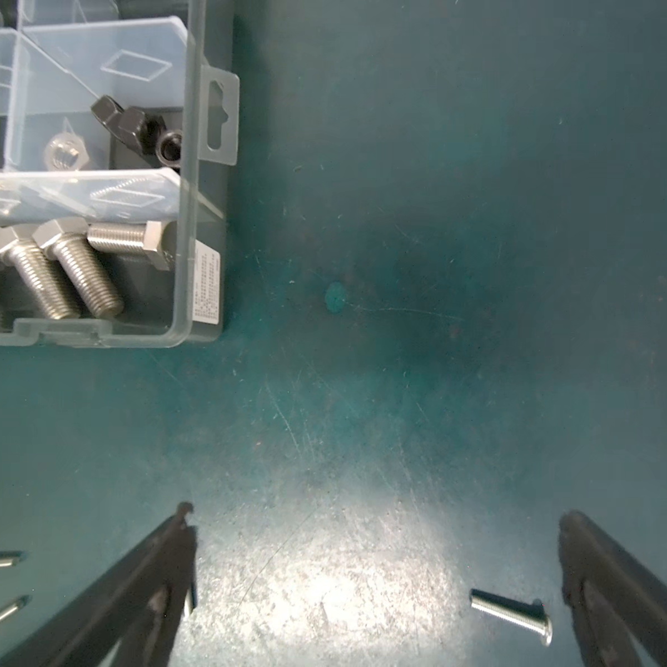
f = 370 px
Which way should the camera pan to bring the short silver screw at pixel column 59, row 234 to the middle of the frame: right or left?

left

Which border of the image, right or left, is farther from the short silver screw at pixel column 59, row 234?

right

